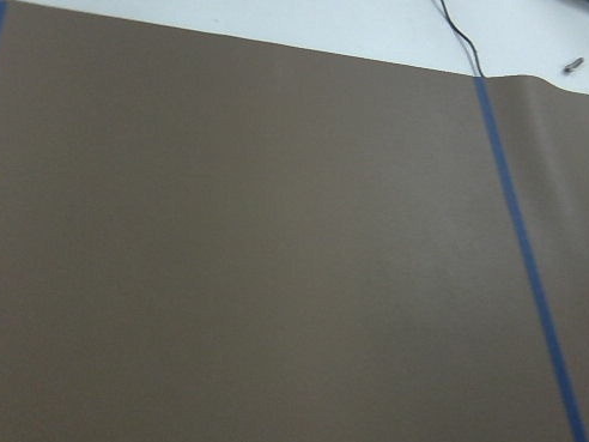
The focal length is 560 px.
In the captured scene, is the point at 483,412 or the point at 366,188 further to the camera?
the point at 366,188

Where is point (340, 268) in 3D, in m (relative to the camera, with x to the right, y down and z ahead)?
(0.032, 0.033, 0.384)

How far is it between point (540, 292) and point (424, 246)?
0.095 meters

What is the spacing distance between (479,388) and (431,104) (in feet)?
0.786

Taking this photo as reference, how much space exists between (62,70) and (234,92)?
12.4 centimetres

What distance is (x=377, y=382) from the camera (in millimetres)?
353

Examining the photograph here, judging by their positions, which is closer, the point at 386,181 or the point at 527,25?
the point at 386,181

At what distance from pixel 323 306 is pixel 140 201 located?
0.458ft

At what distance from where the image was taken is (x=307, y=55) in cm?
47.1

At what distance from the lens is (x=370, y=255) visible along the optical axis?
39.4 centimetres

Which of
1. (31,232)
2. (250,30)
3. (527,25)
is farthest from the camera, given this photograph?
(527,25)

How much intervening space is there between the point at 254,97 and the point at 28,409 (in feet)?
0.857

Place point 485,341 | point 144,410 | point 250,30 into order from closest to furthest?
point 144,410, point 485,341, point 250,30

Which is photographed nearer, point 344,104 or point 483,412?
point 483,412

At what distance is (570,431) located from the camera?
1.201ft

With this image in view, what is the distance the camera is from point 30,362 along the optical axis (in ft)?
1.034

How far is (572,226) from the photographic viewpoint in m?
0.450

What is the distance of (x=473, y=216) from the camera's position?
43.2cm

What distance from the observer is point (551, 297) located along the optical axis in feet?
1.353

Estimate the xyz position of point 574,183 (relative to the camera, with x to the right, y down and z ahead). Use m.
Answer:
(0.243, -0.032, 0.474)

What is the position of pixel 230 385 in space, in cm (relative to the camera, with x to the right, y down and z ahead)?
(-3.8, 9.6, 33.3)

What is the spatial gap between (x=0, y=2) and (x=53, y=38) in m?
0.052

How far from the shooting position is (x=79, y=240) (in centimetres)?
35.3
